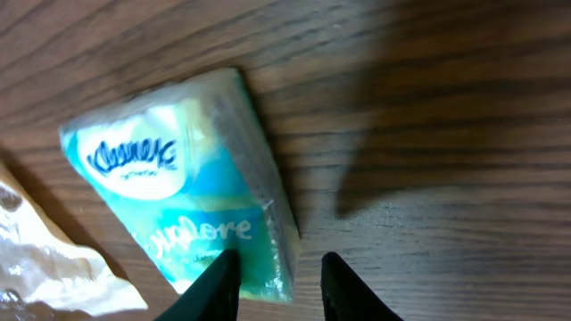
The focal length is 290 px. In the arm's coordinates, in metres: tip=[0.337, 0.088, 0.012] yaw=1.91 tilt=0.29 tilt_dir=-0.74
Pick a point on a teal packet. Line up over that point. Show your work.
Teal packet: at (167, 150)
Where the gripper would land: (282, 265)
Error right in the picture ≈ -0.027 m
Error up in the picture ≈ 0.043 m
Picture right, in the arm's axes = (cos(yaw), sin(yaw)) = (cos(1.91), sin(1.91)) = (-0.333, 0.943)
Picture up, in the arm's axes = (-sin(yaw), cos(yaw)) = (-0.943, -0.333)
Move = error right · picture right + error up · picture up = -0.027 · (-0.333, 0.943) + 0.043 · (-0.943, -0.333) = (-0.032, -0.040) m
Goal = tip + move = (0.337, 0.088) + (-0.032, -0.040) = (0.305, 0.048) m
Length of the move = √((-0.032)² + (-0.040)²) = 0.051 m
Lined up before moving (within 0.02 m)? 0.051 ≥ 0.02, so no
